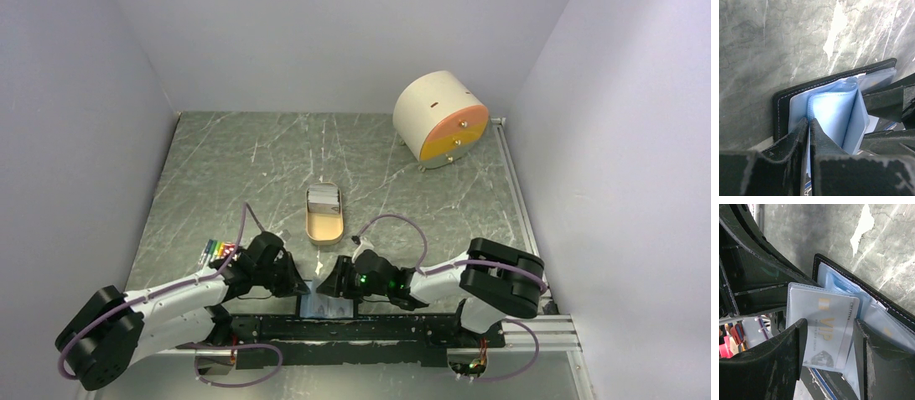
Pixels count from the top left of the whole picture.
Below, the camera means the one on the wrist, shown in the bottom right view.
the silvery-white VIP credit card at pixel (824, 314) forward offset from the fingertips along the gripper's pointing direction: 0.7 centimetres
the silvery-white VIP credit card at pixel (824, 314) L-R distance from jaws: Left 0.5 centimetres
